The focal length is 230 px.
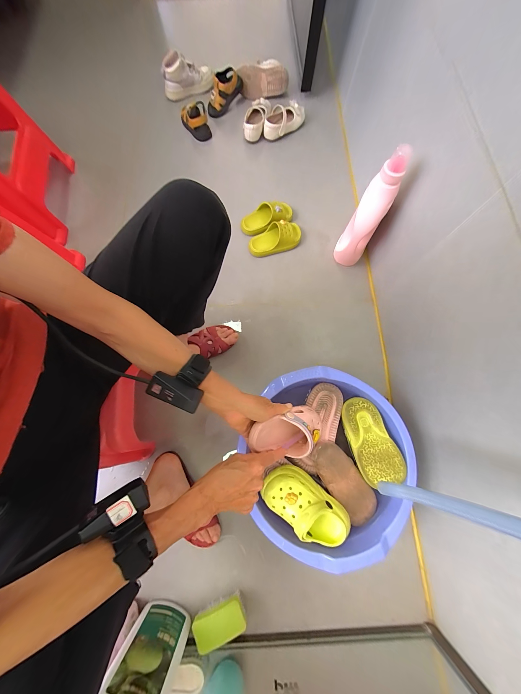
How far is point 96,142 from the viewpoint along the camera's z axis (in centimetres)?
130.3

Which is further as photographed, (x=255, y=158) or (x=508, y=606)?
(x=255, y=158)

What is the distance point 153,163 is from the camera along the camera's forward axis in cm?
130.1

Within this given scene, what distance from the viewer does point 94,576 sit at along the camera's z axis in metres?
0.241

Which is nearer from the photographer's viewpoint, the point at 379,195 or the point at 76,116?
the point at 379,195

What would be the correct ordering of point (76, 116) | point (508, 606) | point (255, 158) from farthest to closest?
point (76, 116), point (255, 158), point (508, 606)

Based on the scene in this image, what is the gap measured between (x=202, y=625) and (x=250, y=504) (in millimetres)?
397

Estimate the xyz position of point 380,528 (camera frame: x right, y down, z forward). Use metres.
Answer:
(0.227, 0.343, 0.440)

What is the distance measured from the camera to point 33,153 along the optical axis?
28.95 inches

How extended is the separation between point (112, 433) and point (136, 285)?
12.80 inches

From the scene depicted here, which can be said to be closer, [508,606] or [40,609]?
[40,609]

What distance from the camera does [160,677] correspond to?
0.389 metres

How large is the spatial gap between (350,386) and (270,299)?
360 millimetres

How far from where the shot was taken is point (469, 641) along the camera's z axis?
0.435m

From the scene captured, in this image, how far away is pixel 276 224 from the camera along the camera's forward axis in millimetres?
729

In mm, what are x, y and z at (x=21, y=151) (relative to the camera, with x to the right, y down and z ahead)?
(-736, -604, 718)

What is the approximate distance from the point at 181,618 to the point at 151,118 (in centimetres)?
190.3

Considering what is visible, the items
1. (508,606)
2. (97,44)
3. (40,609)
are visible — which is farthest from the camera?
(97,44)

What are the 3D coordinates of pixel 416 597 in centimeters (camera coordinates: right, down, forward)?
(36.1, 57.9, 53.9)

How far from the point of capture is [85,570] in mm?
240

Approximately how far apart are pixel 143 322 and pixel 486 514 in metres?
0.464

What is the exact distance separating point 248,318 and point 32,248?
51.6 cm

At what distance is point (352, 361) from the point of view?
26.79 inches
